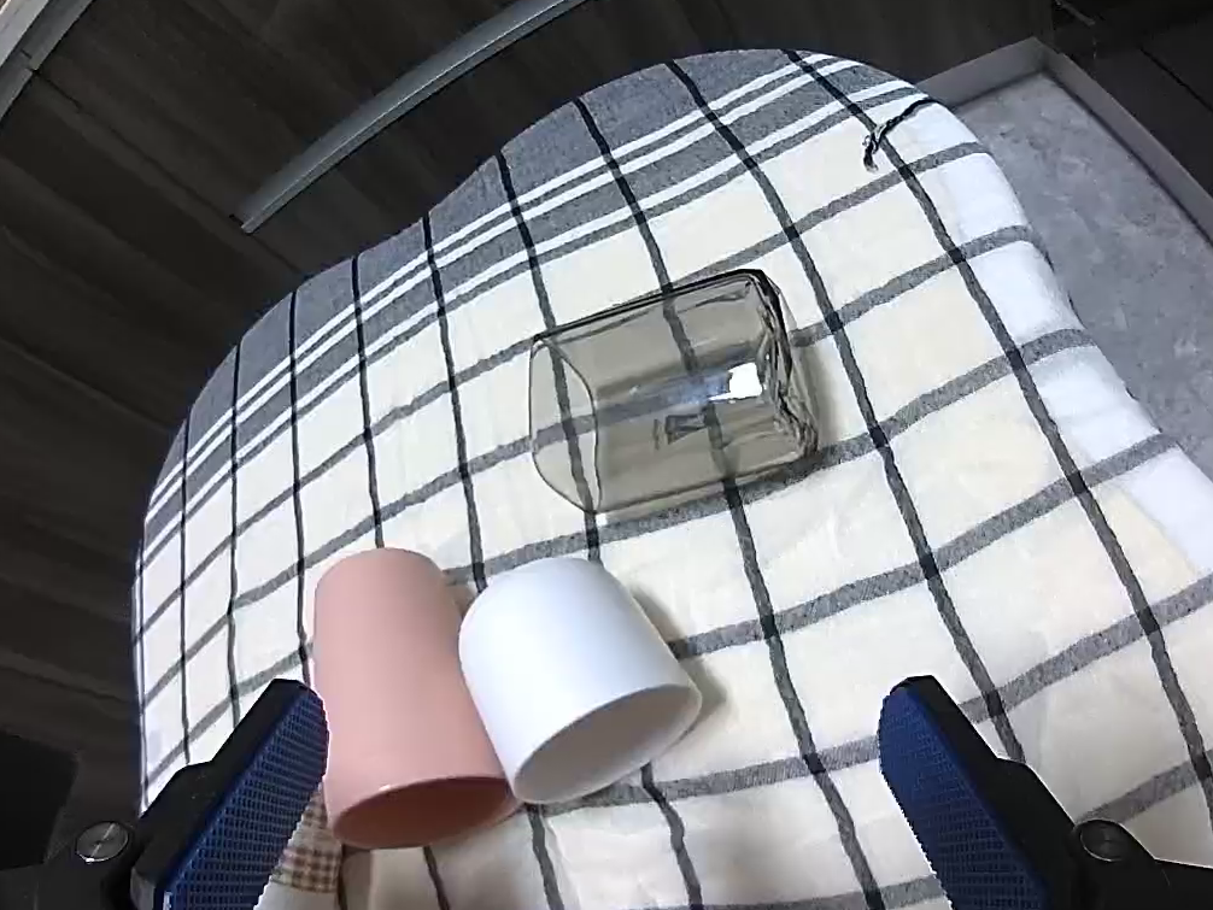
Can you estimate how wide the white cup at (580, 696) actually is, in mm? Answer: 62 mm.
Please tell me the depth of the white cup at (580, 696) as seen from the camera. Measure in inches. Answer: 8.1 in.
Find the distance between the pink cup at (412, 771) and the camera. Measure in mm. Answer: 220 mm.
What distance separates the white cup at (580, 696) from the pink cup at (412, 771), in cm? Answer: 6.4 cm.
